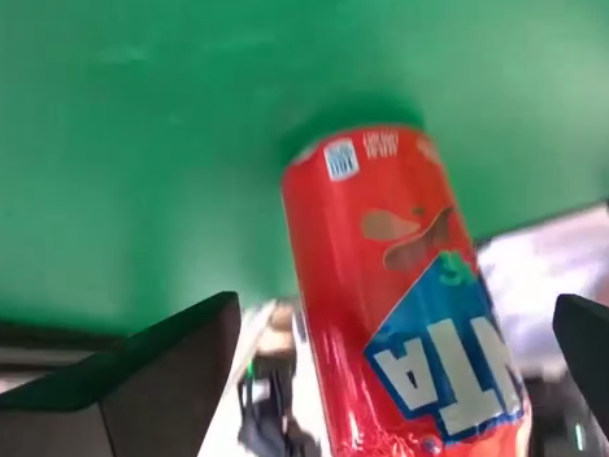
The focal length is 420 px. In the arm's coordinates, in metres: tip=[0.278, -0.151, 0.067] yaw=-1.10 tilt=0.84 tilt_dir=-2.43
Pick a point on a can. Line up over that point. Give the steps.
Can: at (395, 292)
Spot straight below the gripper: (334, 95)
Offset right in the image: about 0.003 m
Offset up in the image: about -0.015 m
Image right, in the arm's axes = (cos(yaw), sin(yaw)) = (cos(-1.10), sin(-1.10)) = (0.454, -0.891)
Image up, in the arm's axes = (-sin(yaw), cos(yaw)) = (0.891, 0.454)
Move = offset right * image right + offset up * image up = 0.003 * (0.454, -0.891) + (-0.015) * (0.891, 0.454) = (-0.012, -0.009) m
New position = tip + move = (0.278, -0.151) + (-0.012, -0.009) = (0.266, -0.160) m
Length of the move = sqrt((-0.012)^2 + (-0.009)^2) = 0.015 m
Lined up before moving (within 0.02 m)? 0.015 < 0.02, so yes
